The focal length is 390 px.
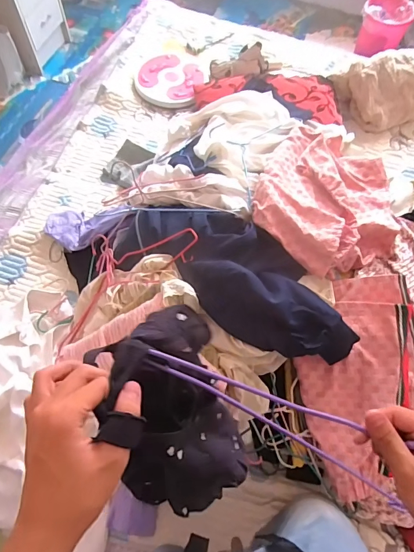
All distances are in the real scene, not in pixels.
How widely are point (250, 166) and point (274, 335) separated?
440mm

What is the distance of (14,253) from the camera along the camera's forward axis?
1.050 metres

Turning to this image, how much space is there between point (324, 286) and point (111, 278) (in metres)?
0.472

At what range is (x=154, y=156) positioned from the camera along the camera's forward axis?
3.945ft

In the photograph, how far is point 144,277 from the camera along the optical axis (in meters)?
0.807

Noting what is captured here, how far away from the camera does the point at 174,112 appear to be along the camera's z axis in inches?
52.31

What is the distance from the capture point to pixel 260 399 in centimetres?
75.3

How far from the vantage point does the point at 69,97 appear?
1342 mm

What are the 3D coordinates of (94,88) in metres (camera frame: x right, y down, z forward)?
(-0.384, -0.642, 1.340)

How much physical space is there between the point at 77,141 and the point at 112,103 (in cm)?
19.2

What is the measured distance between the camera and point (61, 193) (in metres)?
1.154

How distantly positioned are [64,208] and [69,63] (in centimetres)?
137.9

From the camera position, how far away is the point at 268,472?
0.850m

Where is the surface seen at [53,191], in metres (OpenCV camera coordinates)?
(-0.451, -0.248, 1.153)

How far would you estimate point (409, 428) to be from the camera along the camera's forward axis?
13.42 inches

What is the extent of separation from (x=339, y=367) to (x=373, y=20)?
1.912m

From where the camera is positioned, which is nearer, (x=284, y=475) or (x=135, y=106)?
(x=284, y=475)

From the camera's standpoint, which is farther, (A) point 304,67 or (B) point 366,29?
(B) point 366,29

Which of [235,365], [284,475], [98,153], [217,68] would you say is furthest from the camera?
[217,68]

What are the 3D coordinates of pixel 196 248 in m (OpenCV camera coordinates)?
(-0.021, -0.055, 0.780)

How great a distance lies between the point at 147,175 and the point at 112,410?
0.834m

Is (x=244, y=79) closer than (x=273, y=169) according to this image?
No

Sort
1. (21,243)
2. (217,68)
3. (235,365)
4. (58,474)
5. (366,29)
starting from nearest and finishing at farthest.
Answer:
1. (58,474)
2. (235,365)
3. (21,243)
4. (217,68)
5. (366,29)
